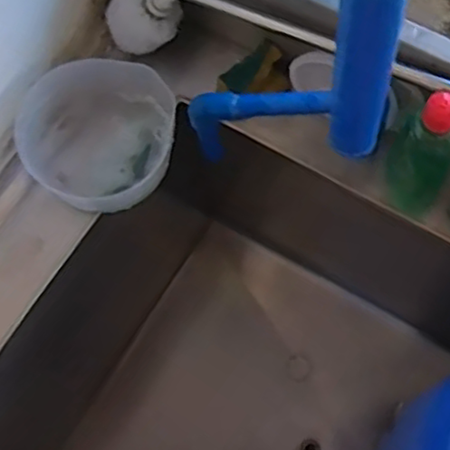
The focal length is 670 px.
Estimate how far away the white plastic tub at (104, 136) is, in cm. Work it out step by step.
Opposite edges: (13, 135), (174, 135)
Actual size ≈ 16.1 cm
Size in pixels = 174 − 13 = 161 px
Distance from the camera = focal length × actual size / size in pixels = 670 × 16.1 / 161 = 67.0 cm
